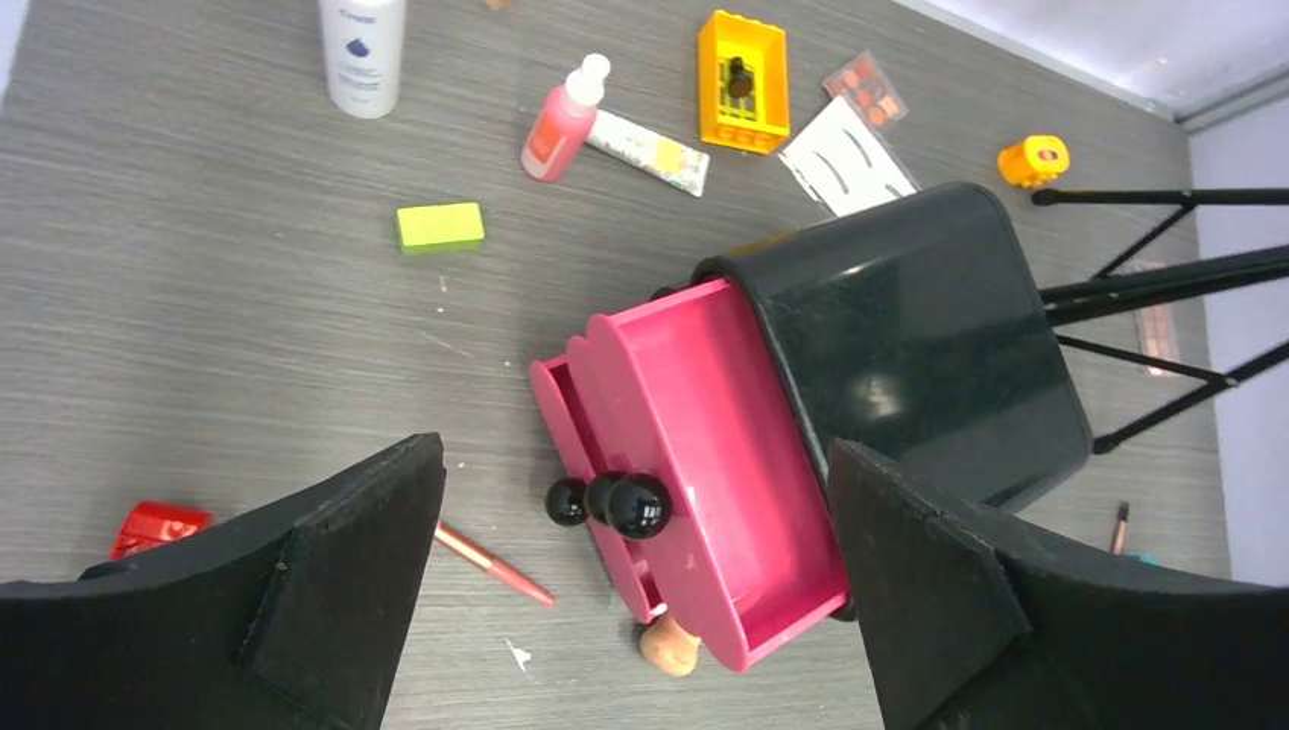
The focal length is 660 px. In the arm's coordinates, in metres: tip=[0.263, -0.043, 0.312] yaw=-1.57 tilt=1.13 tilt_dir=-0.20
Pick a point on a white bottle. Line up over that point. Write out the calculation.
White bottle: pixel (361, 84)
Going straight down, the gripper lands at: (458, 489)
Error right in the image ≈ -0.079 m
Error up in the image ≈ 0.235 m
Image right, in the arm's axes = (cos(yaw), sin(yaw)) = (cos(-1.57), sin(-1.57)) = (0.001, -1.000)
Image up, in the arm's axes = (-sin(yaw), cos(yaw)) = (1.000, 0.001)
Move = error right × image right + error up × image up = -0.079 × (0.001, -1.000) + 0.235 × (1.000, 0.001) = (0.235, 0.079) m
Target = tip + move = (0.263, -0.043) + (0.235, 0.079) = (0.498, 0.036) m
Distance to move = √(0.235² + 0.079²) = 0.248 m
Already lined up (within 0.02 m)? 0.248 ≥ 0.02, so no
